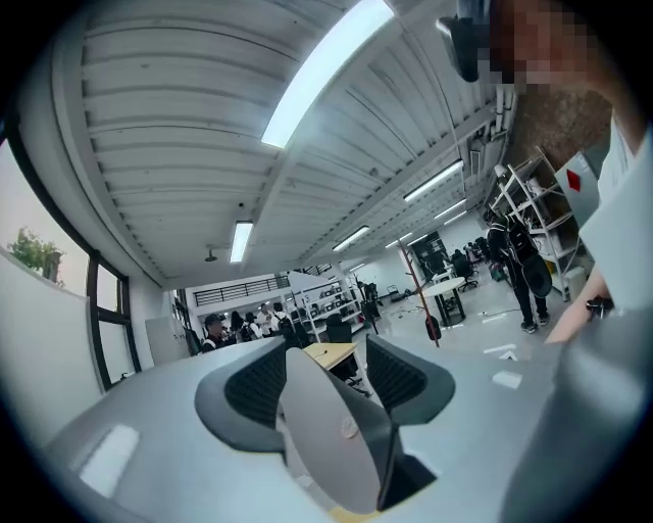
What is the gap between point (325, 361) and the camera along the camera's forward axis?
1.534 metres

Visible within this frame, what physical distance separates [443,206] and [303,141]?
15.821ft

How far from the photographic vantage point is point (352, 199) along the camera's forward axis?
8.883ft

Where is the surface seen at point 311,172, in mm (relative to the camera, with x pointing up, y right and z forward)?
(1113, -168, 1771)

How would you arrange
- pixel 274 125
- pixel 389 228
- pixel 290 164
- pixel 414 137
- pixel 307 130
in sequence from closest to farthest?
pixel 274 125 < pixel 307 130 < pixel 290 164 < pixel 414 137 < pixel 389 228

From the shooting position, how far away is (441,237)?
15.071ft

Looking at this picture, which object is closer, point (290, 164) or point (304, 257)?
point (290, 164)

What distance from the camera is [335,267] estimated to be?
4.741 m

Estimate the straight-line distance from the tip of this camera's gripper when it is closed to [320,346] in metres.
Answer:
2.326

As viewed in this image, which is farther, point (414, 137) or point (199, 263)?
point (199, 263)

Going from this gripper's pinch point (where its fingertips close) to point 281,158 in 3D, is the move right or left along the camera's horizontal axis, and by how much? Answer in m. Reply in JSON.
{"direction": "left", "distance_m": 0.444}

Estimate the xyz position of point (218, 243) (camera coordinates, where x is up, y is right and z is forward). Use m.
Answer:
(0.310, -1.869, 2.403)

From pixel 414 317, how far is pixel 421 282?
1.838 m

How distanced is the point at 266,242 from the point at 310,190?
1554 mm

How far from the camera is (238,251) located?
2199 millimetres

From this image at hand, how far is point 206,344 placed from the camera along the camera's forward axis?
142.8 cm

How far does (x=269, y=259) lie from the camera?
4103mm

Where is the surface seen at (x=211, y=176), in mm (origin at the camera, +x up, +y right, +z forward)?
(870, -1158, 1254)

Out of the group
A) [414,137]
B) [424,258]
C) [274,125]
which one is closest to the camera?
[274,125]

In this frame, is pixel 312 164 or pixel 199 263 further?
pixel 199 263

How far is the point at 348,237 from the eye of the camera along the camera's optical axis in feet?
11.999

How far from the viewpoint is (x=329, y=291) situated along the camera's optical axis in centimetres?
451.4

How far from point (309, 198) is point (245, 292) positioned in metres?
4.637

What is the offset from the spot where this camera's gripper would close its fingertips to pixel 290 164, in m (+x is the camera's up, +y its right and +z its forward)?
(0.983, -0.345, 1.224)

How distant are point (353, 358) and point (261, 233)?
2.495 metres

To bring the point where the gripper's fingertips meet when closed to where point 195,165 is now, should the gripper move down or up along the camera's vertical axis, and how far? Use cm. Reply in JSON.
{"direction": "up", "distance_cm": 95.0}

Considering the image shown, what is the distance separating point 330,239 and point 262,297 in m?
3.400
